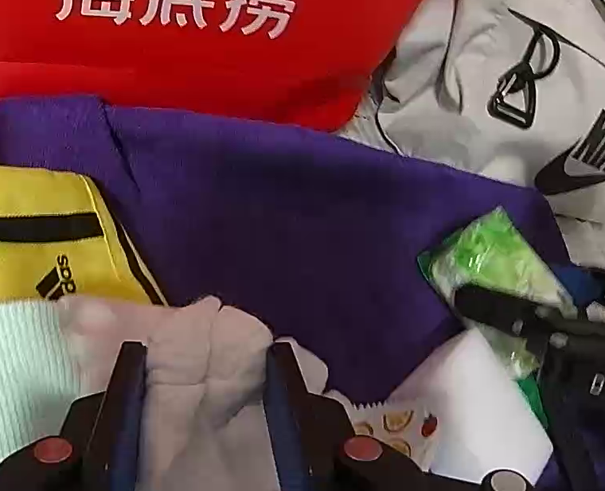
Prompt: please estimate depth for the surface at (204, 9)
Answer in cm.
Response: Looks like 17.6 centimeters.

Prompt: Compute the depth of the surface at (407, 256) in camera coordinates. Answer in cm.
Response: About 26.7 centimeters.

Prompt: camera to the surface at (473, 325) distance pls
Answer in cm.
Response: Roughly 22.5 centimeters from the viewpoint.

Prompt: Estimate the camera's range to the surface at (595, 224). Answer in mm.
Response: It's roughly 411 millimeters from the lens.

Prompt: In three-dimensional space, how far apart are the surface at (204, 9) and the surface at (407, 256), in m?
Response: Approximately 0.164 meters.

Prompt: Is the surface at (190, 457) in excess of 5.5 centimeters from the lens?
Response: Yes

